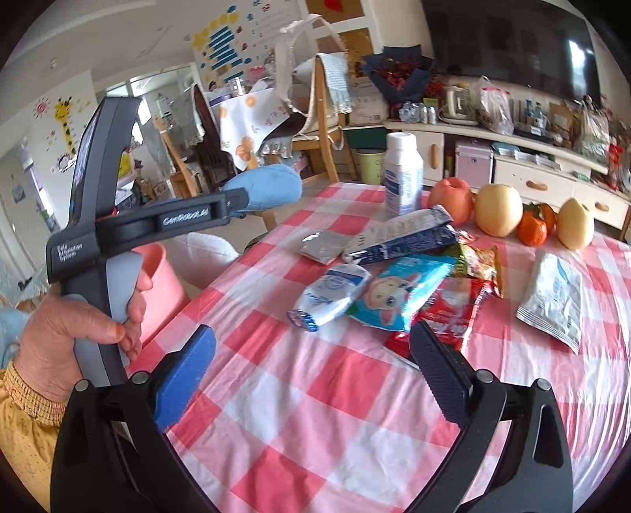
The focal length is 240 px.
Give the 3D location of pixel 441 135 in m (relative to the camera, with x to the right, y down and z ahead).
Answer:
(0.707, -0.658, 1.055)

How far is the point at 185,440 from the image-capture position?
0.496 feet

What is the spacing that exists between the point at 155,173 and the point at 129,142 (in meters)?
3.698

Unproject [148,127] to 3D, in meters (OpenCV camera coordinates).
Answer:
(-1.169, -0.929, 1.257)

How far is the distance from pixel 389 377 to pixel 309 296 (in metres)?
0.114

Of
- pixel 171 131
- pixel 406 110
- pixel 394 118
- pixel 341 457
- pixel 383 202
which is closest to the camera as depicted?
pixel 341 457

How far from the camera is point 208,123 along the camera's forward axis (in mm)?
1117

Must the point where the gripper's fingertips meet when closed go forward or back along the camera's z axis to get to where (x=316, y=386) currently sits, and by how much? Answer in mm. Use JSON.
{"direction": "forward", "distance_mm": 58}

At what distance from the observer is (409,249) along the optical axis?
0.262 metres

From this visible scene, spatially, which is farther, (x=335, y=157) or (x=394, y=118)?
(x=335, y=157)

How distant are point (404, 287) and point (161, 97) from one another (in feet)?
19.759

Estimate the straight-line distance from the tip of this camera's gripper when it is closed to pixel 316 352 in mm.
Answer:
102

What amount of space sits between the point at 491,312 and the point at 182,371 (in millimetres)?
269

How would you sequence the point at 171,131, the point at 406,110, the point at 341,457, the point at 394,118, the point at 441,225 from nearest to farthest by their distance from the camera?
1. the point at 341,457
2. the point at 441,225
3. the point at 406,110
4. the point at 394,118
5. the point at 171,131

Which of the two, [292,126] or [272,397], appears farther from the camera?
[292,126]

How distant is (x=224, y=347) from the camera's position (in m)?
0.237

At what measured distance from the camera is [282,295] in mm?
286

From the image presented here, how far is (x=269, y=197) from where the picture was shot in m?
0.726

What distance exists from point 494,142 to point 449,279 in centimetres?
133.7

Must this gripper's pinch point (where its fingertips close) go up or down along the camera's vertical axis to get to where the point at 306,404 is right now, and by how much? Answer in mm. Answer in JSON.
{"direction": "down", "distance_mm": 86}

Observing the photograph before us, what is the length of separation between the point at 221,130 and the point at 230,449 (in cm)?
135.7

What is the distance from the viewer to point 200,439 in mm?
153

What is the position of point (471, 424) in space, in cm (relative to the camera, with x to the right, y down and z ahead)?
(4.4, 4.5, 4.3)

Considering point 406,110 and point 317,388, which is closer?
point 317,388

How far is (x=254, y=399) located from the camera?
18.4 centimetres

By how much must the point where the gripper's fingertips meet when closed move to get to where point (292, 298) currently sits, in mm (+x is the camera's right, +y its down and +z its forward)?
(-23, 12, 149)

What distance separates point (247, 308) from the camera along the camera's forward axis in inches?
10.99
